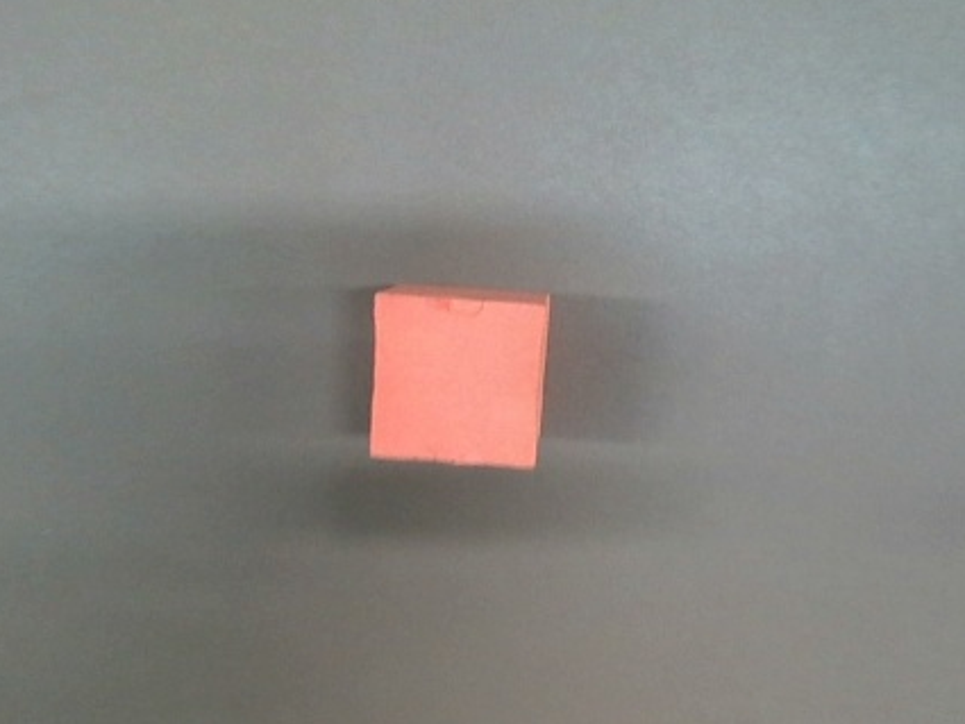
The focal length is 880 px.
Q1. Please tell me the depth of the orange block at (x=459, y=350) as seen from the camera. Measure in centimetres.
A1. 32 cm

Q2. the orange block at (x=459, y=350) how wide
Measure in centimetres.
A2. 6 cm

